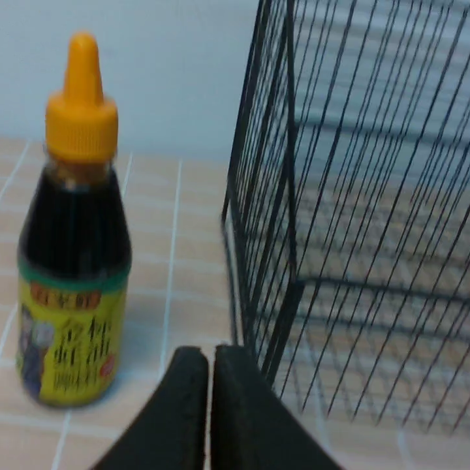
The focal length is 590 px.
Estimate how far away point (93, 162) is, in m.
0.256
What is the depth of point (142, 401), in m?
0.331
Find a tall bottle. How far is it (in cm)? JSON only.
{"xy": [74, 252], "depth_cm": 27.0}
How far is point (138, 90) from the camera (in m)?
0.559
